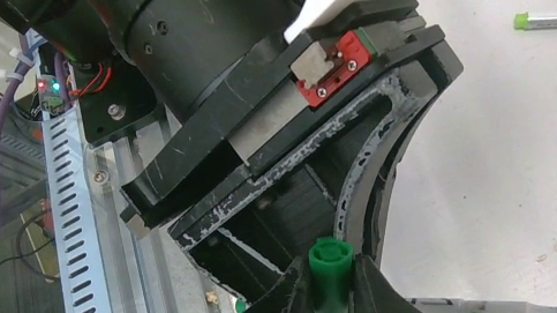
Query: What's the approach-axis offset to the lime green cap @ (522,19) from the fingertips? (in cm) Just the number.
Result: 21.4
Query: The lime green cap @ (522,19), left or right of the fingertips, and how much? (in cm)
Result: 12.7 to the right
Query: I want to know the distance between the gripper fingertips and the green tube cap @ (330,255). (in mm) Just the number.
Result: 16
